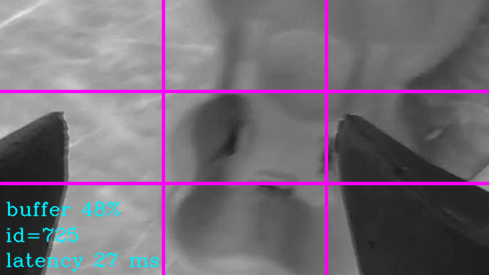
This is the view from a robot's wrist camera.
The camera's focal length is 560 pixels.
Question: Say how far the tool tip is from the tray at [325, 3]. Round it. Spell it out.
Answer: Ten centimetres

